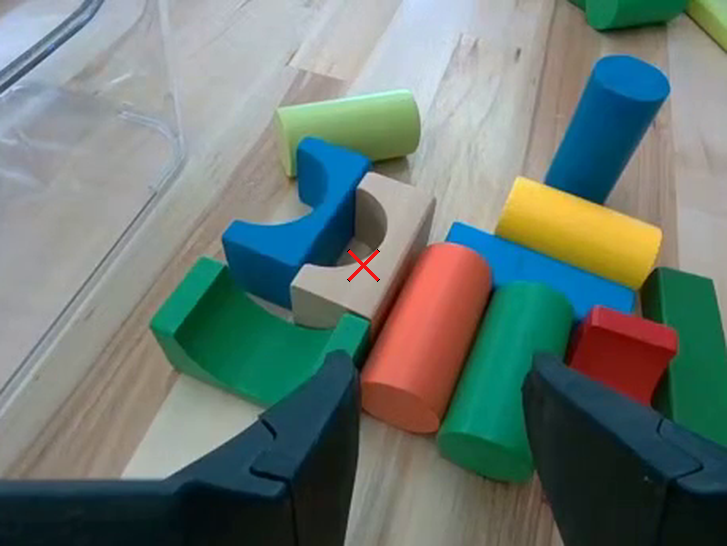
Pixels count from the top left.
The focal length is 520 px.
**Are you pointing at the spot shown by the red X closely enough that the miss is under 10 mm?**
No.

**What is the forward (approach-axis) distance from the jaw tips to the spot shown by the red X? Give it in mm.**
65 mm.

